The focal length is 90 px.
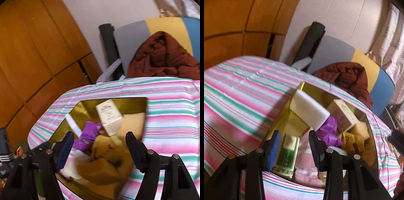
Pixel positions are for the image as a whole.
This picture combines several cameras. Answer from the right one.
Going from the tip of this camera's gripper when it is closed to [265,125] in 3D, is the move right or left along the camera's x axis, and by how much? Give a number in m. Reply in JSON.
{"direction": "left", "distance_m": 0.072}

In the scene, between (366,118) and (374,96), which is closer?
(366,118)

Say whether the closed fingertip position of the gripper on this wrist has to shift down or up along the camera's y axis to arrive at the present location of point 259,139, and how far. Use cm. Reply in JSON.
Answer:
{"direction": "down", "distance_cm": 3.3}

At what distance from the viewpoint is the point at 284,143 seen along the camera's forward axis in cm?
13.6

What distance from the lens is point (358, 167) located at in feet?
0.17

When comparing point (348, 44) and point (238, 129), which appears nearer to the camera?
point (238, 129)

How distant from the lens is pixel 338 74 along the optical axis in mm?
866

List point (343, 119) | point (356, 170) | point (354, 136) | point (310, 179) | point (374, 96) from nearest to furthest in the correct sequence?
point (356, 170) → point (310, 179) → point (354, 136) → point (343, 119) → point (374, 96)

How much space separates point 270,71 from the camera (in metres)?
0.39

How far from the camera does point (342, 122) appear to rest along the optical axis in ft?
0.81

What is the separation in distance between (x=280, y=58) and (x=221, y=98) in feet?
4.20

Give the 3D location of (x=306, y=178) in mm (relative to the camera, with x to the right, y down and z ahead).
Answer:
(7, 128, 118)

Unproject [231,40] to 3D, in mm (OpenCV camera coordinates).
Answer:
(-461, -416, 397)

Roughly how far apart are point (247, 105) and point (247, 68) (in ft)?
0.79

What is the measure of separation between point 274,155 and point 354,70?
97.6 centimetres

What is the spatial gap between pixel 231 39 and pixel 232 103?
0.54 meters

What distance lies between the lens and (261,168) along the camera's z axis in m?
0.05

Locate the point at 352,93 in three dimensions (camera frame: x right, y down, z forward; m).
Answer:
(0.462, -0.068, 0.809)

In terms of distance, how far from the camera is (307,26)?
0.96 meters

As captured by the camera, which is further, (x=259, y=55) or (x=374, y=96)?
(x=374, y=96)

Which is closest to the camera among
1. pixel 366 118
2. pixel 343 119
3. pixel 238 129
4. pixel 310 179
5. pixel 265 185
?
pixel 265 185

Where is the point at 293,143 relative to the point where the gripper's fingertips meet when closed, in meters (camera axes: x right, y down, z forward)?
(-0.003, 0.025, 0.014)

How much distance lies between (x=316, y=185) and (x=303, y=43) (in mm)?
1179

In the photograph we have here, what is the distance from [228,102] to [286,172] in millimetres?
219

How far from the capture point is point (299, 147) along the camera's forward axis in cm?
14.2

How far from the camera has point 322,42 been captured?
86.4 cm

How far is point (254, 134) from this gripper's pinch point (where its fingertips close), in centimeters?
9.8
